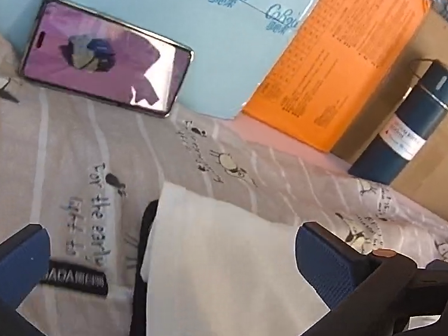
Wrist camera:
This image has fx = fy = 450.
Teleop here, how wide is the phone so I can set the jaws (cm)? Just the number. 7.3
Given the phone and the orange box at 370,11, return the one closer to the camera. phone
In this image, which is closer: the white garment at 218,242 or the dark blue vacuum bottle? white garment
